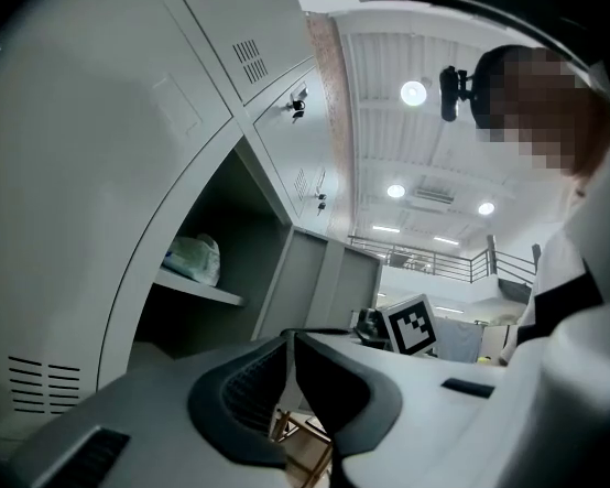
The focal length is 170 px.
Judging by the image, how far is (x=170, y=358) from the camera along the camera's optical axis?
0.27 metres

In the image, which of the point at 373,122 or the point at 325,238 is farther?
the point at 373,122

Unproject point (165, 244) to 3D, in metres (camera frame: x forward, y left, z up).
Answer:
(0.136, 0.140, 0.002)

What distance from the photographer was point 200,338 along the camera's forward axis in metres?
0.34

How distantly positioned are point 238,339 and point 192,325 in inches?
6.28

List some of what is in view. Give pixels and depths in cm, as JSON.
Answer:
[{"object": "bag", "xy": [195, 258], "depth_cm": 29.3}]

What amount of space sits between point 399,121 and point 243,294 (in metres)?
4.77

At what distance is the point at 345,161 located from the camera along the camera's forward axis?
3254mm

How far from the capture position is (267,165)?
0.28 meters

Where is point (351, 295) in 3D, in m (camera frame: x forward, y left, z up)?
(0.393, -0.117, -0.127)

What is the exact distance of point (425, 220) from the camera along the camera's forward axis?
5.08m

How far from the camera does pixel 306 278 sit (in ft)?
1.27

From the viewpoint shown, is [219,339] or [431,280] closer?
[219,339]

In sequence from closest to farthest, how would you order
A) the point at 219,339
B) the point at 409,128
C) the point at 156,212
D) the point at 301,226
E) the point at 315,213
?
the point at 156,212
the point at 219,339
the point at 301,226
the point at 315,213
the point at 409,128

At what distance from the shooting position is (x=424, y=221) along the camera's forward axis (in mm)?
5141

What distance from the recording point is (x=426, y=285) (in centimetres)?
429.9

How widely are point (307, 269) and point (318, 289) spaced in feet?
0.18

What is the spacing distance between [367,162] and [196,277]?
17.693 feet
